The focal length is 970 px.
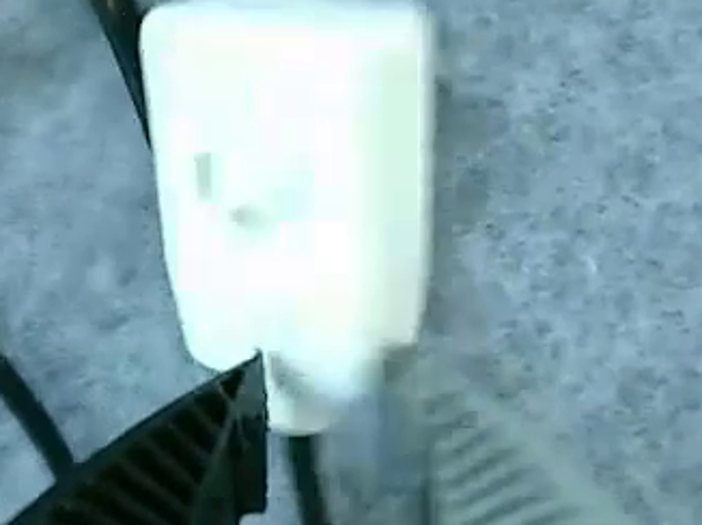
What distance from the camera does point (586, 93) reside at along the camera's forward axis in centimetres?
12.9

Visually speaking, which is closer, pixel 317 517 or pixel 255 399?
pixel 255 399

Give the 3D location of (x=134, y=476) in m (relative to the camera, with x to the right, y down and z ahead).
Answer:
(-0.023, 0.023, 0.103)

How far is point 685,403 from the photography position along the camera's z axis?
0.146 meters

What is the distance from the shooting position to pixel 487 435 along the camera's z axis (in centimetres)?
11.1

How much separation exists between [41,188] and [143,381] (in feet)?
0.107

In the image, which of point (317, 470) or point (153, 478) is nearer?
point (153, 478)

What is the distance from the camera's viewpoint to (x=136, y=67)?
4.99 inches

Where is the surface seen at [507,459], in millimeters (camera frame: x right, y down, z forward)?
(17, 21, 107)

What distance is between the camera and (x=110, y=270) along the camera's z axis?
13.8cm

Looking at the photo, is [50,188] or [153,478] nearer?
[153,478]

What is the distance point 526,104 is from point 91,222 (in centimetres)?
6.2

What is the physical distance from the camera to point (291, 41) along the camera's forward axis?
0.112 metres

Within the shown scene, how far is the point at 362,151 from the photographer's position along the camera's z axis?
0.115 metres

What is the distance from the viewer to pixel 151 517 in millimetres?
98

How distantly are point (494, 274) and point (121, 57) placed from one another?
0.194 feet

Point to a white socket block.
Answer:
(283,171)
